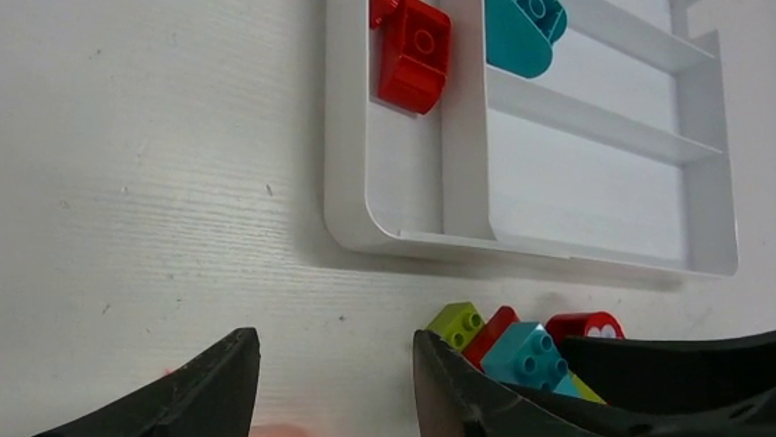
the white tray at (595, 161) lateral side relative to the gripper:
right
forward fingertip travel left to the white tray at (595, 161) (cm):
23.1
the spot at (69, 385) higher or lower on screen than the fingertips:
lower
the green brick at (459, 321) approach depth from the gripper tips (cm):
8.5
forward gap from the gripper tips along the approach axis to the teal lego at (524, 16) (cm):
22.2
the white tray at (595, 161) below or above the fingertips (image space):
above
